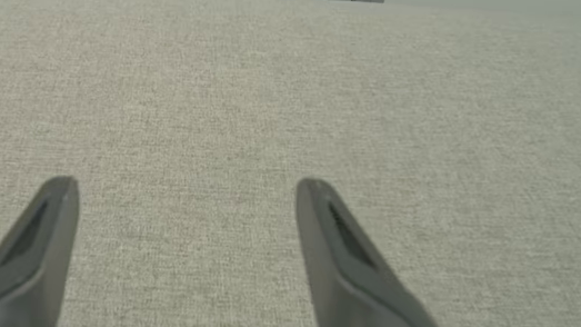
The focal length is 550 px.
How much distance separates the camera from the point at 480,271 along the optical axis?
0.715ft

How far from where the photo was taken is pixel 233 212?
0.217m

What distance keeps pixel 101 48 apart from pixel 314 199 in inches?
9.49

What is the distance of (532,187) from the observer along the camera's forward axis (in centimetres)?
26.0

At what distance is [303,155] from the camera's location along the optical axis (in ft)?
0.824

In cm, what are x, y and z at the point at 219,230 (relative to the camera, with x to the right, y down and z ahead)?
(-2.7, 2.6, 20.9)

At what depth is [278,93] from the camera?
28.7 centimetres

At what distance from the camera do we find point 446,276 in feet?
0.700

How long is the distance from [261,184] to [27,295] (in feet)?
0.537

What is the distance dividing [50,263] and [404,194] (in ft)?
0.604

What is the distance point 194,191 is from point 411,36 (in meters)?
0.206

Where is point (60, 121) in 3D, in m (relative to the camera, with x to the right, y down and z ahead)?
(-0.108, -0.020, 0.241)

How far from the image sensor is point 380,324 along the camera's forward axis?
0.079 metres

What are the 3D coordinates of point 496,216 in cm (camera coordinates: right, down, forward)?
(8.2, 2.1, 24.2)

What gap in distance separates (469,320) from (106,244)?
0.428ft

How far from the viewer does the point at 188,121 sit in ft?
0.842

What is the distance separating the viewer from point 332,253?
8.8 cm

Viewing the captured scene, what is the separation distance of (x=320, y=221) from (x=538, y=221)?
0.581 feet
